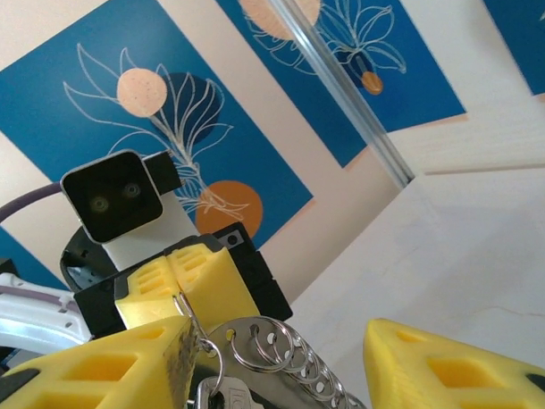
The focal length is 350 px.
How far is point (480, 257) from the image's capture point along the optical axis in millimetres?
529

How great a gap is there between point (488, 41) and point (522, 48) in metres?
0.051

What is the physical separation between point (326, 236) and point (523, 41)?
21.76 inches

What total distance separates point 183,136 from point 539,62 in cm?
65.3

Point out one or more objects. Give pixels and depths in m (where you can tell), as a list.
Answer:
- silver key (225, 406): 0.104 m
- keyring (277, 344)

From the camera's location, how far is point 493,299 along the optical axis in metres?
0.456

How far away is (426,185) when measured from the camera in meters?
0.827

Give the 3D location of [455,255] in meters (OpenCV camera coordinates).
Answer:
(0.300, 0.084, 0.570)

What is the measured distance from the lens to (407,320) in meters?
0.527

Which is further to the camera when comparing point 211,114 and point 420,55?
point 211,114

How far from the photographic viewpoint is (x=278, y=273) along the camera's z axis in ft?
2.825

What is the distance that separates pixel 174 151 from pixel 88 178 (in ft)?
2.026

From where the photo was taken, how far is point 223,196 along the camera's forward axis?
2.671ft

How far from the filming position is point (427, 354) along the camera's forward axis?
70mm

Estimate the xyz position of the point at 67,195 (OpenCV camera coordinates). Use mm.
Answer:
(-105, -5, 179)

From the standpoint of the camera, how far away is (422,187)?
832 millimetres

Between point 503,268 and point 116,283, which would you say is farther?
point 503,268

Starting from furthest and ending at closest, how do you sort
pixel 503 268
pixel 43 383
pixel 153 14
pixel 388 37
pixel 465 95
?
pixel 153 14 → pixel 388 37 → pixel 465 95 → pixel 503 268 → pixel 43 383
